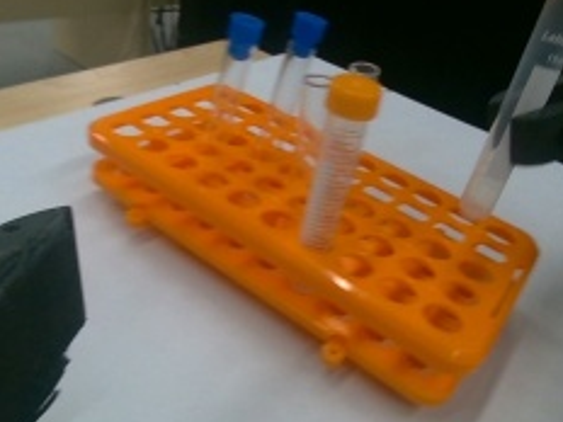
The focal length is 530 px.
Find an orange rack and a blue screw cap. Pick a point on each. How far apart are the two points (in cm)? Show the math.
Orange rack: pixel (404, 297), depth ≈ 24.2 cm
Blue screw cap: pixel (246, 27), depth ≈ 26.1 cm
Difference in the image plane ≈ 15.0 cm
Depth difference = 26.1 - 24.2 = 1.9 cm
Distance = √(difference in the image plane² + depth difference²) = √(15.0² + 1.9²) = 15.1 cm
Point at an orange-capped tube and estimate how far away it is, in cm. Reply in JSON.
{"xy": [357, 90], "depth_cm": 20.0}
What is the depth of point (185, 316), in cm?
26.7
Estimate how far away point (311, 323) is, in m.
0.252
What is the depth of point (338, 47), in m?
1.315
